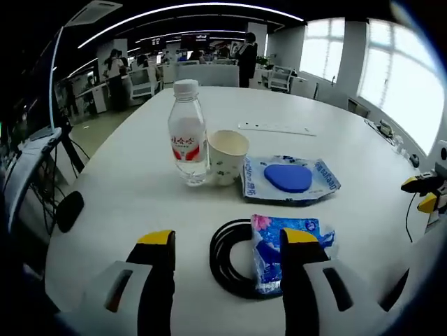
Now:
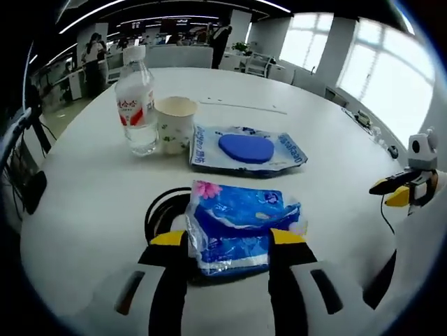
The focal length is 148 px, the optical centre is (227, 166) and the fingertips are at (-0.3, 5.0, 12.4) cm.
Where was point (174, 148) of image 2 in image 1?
[226, 181]
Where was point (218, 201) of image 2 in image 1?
[270, 231]
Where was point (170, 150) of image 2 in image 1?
[223, 182]
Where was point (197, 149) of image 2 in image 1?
[247, 181]
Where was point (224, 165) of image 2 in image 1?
[272, 196]
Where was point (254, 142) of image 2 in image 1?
[295, 171]
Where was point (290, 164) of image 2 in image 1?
[326, 192]
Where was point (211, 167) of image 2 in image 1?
[262, 199]
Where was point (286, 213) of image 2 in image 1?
[323, 239]
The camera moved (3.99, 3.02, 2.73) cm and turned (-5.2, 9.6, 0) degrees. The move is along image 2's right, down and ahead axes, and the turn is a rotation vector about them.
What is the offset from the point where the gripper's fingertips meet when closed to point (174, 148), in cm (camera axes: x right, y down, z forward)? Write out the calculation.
Same point in image 1: (226, 181)
Lens distortion: too large to triangulate
Depth by eye ≈ 22.0 cm
Right of the camera ≈ -8.4 cm
Down from the camera ≈ -2.8 cm
Offset = (right, down, depth) − fingertips = (-8.4, -2.8, 22.0) − (-0.3, 5.0, 12.4) = (-8.1, -7.8, 9.6) cm
Between the fingers? no
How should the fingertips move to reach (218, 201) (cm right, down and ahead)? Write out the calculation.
Same point in image 1: (270, 231)
Lens distortion: too large to triangulate
Depth by eye ≈ 15.9 cm
Right of the camera = (x − centre x) × depth ÷ focal length = (218 − 227) × 15.9 ÷ 148 = -1.0 cm
Down from the camera = (y − centre y) × depth ÷ focal length = (201 − 166) × 15.9 ÷ 148 = 3.8 cm
Offset = (right, down, depth) − fingertips = (-1.0, 3.8, 15.9) − (-0.3, 5.0, 12.4) = (-0.7, -1.2, 3.5) cm
Between the fingers? no
